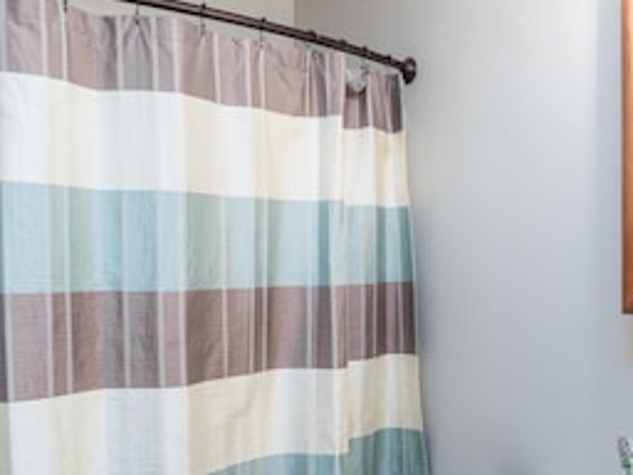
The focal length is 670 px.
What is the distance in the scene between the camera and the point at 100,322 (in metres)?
1.60

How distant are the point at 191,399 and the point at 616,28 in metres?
1.28

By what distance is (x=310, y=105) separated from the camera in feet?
6.16

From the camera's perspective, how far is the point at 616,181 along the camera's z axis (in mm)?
1342

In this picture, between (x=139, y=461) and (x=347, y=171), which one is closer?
(x=139, y=461)

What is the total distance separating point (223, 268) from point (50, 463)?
57 cm

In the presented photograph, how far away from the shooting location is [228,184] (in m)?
1.74

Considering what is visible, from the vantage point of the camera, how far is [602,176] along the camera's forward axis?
1373mm

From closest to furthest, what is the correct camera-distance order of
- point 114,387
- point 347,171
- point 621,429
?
point 621,429 < point 114,387 < point 347,171

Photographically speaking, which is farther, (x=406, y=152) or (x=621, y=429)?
(x=406, y=152)

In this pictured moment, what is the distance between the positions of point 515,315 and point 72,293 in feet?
3.34

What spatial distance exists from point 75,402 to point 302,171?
0.78 m

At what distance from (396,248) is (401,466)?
2.11 feet

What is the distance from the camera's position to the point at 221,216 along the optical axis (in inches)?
68.0

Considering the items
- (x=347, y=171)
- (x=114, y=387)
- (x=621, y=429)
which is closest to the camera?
(x=621, y=429)

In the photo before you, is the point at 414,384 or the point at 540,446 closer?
the point at 540,446

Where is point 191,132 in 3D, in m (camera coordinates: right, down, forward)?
(-0.28, -0.24, 1.72)

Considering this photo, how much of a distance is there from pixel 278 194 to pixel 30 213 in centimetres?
57

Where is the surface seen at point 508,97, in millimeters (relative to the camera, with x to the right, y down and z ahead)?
(478, -340, 1624)

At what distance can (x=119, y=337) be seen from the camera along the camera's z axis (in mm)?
1610

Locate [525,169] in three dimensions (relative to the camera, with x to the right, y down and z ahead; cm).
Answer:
(51, -16, 157)

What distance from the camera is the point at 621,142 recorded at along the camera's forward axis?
1.31 m

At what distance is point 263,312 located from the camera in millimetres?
1780
